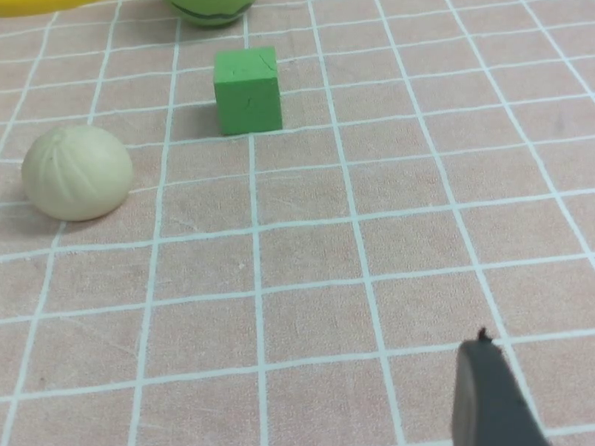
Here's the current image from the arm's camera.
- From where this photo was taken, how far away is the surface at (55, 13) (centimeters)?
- 53.4cm.
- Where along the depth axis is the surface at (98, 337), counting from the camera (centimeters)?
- 28.6cm.
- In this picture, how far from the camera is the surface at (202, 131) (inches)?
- 15.6in.
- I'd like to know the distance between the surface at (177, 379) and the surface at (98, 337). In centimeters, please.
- 4.4cm.
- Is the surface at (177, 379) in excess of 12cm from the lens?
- Yes.
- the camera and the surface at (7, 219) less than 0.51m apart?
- Yes.
